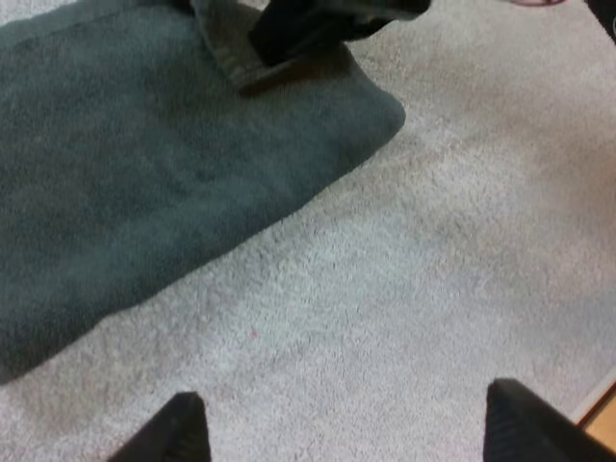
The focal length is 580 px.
the towel located at (144, 174) depth value (inches) = 12
the spot at pixel (455, 289) camera range (inches) = 15
the spot at pixel (148, 74) distance from lens (inches) = 13
camera depth of the spot at pixel (61, 123) (inches) = 12
